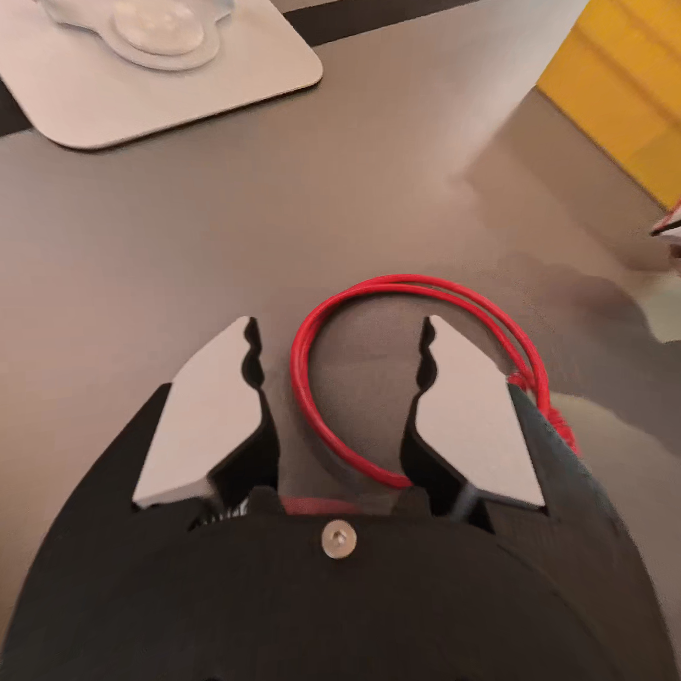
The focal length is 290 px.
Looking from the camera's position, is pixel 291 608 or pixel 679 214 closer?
pixel 291 608

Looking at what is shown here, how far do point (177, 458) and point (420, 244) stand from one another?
0.219 m

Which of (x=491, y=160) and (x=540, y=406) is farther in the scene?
(x=491, y=160)

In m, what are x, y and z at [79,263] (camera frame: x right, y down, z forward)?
(-0.157, -0.046, 0.172)

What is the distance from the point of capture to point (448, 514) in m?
0.067

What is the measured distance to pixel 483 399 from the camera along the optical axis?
81 millimetres

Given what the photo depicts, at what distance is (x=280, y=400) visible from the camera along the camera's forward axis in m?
0.173

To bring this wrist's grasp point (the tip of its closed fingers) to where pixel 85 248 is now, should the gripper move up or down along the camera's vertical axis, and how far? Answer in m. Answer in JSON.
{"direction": "up", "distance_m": 0.046}

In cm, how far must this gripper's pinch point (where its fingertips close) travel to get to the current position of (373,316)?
6.4

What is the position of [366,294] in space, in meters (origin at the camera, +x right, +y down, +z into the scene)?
(0.019, -0.033, 0.206)

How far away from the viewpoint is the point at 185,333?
0.568 feet

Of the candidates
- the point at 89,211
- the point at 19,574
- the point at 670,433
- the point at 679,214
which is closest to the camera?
the point at 19,574

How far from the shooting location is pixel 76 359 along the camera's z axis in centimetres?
15.7

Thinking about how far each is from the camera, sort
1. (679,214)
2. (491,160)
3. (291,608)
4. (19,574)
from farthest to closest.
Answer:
(491,160) → (679,214) → (19,574) → (291,608)

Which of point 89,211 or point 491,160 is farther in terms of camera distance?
point 491,160

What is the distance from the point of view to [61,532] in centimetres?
5.3

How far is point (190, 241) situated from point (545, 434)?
8.35 inches

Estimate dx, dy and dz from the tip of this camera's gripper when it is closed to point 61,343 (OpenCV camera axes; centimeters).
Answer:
(-15.5, 1.3, 1.6)

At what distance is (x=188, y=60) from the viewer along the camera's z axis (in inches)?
8.75

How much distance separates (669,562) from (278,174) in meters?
0.387

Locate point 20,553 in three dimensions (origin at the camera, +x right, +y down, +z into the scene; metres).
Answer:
(-0.147, 0.098, 0.131)

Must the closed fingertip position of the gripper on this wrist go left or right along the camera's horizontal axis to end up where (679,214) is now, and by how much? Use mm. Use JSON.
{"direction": "right", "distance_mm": 178}

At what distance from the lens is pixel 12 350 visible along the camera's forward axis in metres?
0.153

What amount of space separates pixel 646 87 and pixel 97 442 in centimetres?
51.7

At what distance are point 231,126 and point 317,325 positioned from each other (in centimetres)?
17.7

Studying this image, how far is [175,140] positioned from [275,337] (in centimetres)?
16.7

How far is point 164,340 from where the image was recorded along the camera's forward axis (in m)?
0.170
